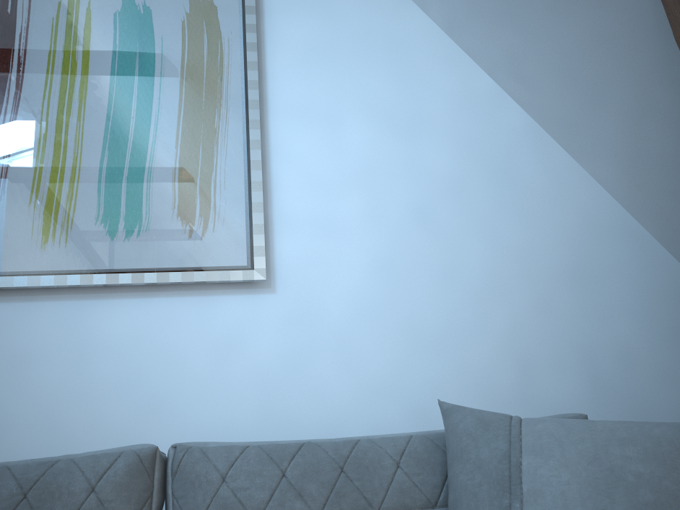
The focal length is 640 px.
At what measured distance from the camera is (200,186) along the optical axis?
6.65ft

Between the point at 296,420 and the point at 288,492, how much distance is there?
0.67m

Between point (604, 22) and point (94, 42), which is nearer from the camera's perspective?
point (604, 22)

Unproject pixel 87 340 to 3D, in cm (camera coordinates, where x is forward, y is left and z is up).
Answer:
(188, 74, -25)

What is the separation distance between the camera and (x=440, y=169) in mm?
2217

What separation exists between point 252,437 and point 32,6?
155 cm

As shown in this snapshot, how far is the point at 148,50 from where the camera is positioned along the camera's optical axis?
6.97 feet

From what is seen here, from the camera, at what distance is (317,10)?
7.58 feet

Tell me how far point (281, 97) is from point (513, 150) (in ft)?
2.76

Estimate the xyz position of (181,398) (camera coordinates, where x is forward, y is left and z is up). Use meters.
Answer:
(1.88, 0.46, -0.42)

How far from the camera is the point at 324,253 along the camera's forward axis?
207 cm

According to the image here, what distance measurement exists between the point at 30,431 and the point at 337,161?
1.23 meters

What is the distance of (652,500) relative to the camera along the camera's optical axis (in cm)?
104

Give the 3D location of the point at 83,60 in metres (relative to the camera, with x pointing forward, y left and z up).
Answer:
(2.08, 0.83, 0.63)

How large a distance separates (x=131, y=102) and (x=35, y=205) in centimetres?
44

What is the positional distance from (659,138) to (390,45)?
3.16 ft

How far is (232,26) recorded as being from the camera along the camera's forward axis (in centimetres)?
220

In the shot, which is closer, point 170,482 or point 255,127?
point 170,482

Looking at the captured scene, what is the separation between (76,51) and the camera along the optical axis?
208 cm

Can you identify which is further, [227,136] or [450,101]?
[450,101]

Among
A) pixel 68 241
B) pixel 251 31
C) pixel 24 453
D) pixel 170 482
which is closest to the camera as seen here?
pixel 170 482

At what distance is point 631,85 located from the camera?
1.91m

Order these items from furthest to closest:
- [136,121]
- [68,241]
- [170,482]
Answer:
[136,121] → [68,241] → [170,482]
